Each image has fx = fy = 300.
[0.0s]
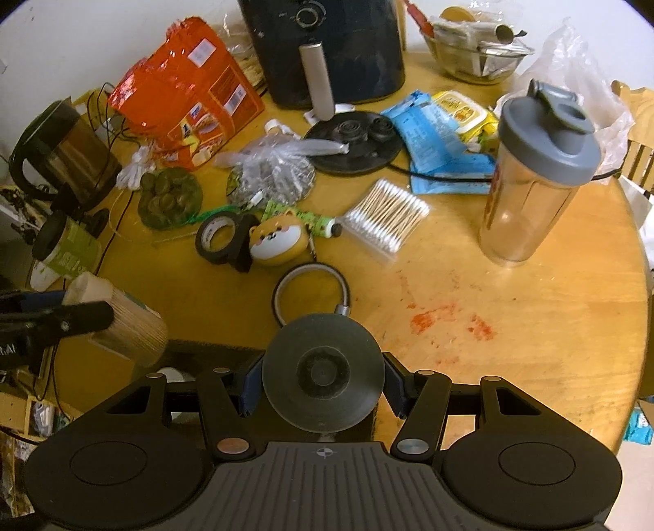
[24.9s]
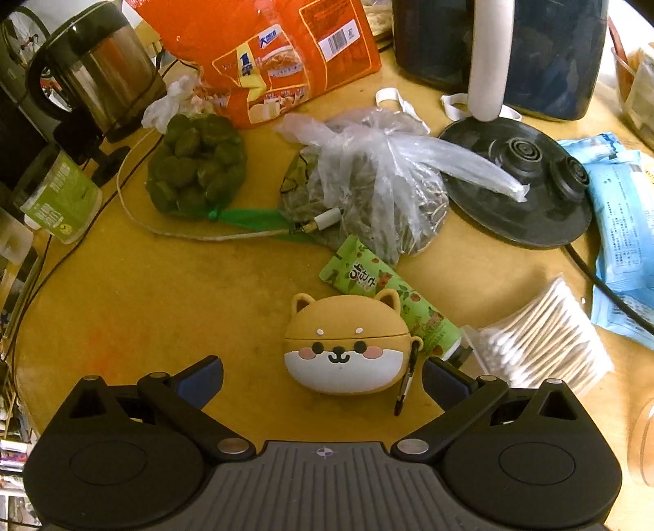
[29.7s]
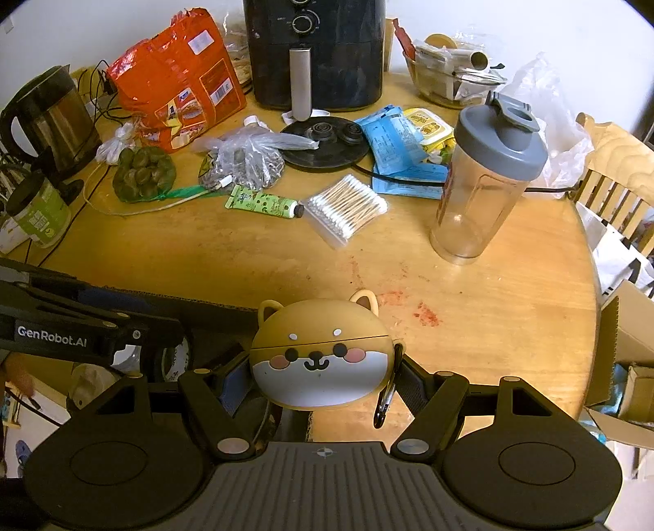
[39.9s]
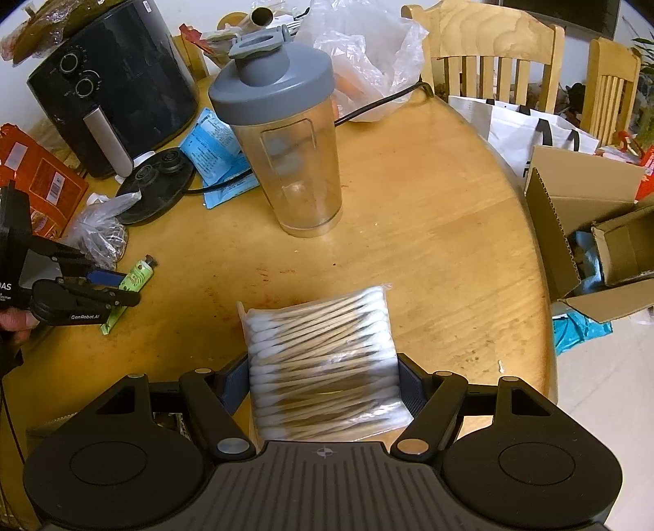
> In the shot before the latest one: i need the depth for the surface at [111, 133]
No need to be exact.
55 cm.
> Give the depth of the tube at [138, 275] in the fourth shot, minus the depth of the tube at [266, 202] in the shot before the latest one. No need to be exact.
-7 cm.
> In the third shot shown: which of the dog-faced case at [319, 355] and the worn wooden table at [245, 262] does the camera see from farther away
The worn wooden table.
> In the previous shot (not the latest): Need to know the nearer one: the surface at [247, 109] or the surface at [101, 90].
The surface at [247, 109].
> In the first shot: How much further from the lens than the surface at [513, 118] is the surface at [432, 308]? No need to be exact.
13 cm.
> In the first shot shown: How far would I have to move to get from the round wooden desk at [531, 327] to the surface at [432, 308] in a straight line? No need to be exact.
11 cm.
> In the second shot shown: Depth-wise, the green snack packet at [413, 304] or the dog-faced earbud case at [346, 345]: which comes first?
The dog-faced earbud case.
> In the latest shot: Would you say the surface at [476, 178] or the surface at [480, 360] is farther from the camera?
The surface at [476, 178].
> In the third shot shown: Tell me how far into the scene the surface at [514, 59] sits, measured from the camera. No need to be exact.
47 cm.
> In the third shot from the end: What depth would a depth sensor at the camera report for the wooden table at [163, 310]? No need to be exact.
23 cm.
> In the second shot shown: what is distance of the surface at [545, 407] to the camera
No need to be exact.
7 cm.
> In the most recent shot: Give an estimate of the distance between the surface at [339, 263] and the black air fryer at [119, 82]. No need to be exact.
44 cm.
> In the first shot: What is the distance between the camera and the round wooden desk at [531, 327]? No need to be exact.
27 cm.
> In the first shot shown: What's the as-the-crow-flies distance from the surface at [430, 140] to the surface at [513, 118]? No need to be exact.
19 cm.
